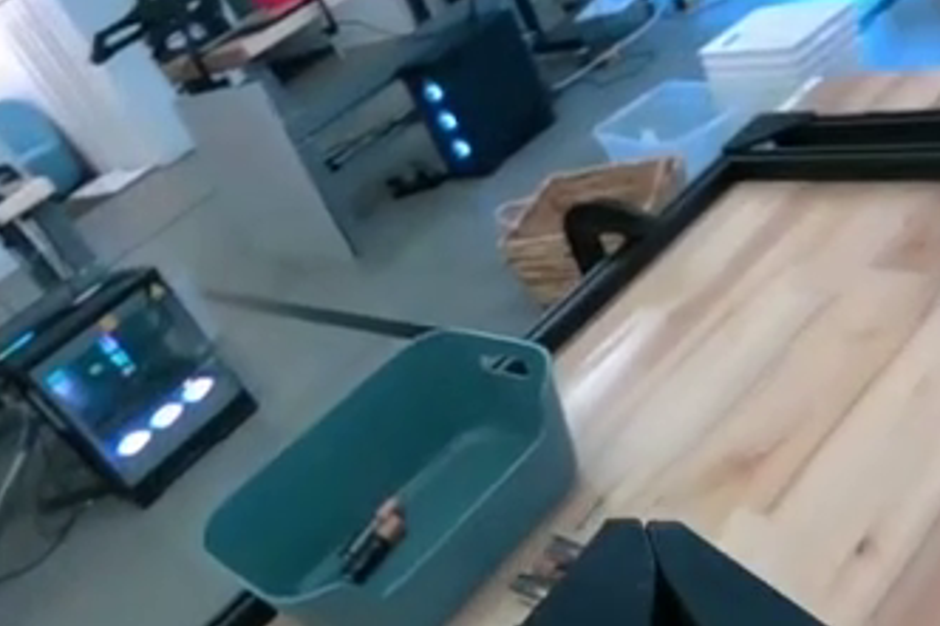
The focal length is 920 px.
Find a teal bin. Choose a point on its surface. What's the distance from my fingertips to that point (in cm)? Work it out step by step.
Where the fingertips would meet: at (640, 574), depth ≈ 11.0 cm
Teal bin: at (443, 437), depth ≈ 62.0 cm
Ahead = object depth − fingertip depth = 62.0 − 11.0 = 51.0 cm
Right of the fingertips ≈ -8.6 cm
Down from the fingertips ≈ -0.3 cm
Total distance = √(ahead² + right² + down²) = √(51.0² + (-8.6)² + (-0.3)²) = 51.7 cm
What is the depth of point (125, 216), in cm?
523.1
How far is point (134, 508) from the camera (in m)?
2.782
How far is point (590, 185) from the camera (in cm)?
260.0
